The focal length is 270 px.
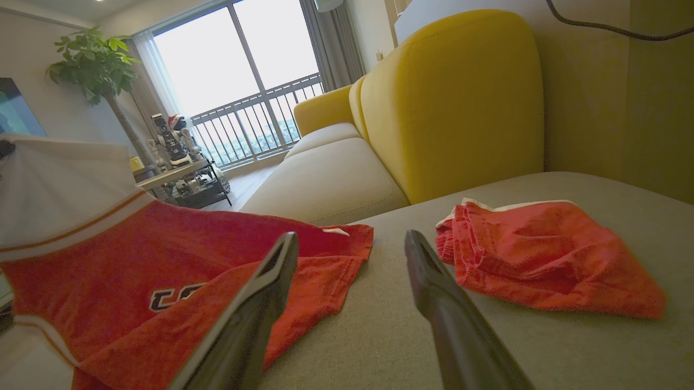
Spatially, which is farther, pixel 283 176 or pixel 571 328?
pixel 283 176

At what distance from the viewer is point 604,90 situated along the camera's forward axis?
0.43 m

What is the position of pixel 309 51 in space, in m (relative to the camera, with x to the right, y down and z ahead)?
(-0.507, -2.192, 3.507)

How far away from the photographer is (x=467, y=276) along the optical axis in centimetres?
23.9

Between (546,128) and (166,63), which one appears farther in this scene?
(166,63)

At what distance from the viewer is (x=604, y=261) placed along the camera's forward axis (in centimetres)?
21.2

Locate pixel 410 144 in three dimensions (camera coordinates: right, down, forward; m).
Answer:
(0.144, -0.166, 0.609)

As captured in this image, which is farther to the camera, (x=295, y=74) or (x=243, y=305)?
(x=295, y=74)

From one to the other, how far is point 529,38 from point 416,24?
88.1 cm

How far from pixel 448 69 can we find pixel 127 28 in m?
4.32

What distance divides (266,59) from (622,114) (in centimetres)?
398.8

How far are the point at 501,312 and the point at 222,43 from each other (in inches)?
172.13

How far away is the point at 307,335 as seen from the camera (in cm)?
27.3

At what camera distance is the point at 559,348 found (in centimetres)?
19.7

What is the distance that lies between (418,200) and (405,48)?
33.4 cm

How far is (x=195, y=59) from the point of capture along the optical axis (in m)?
3.51

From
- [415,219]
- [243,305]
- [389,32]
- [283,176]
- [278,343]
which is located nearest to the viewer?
[243,305]

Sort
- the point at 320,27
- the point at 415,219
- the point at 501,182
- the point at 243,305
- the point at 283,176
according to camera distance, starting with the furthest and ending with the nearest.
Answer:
the point at 320,27, the point at 283,176, the point at 501,182, the point at 415,219, the point at 243,305

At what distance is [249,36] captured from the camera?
11.245 ft

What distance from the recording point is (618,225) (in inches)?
11.81

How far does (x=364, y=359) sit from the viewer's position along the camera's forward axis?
0.23 meters

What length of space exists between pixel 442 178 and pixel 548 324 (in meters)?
0.44

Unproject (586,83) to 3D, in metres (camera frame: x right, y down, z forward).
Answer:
(0.425, -0.238, 0.456)
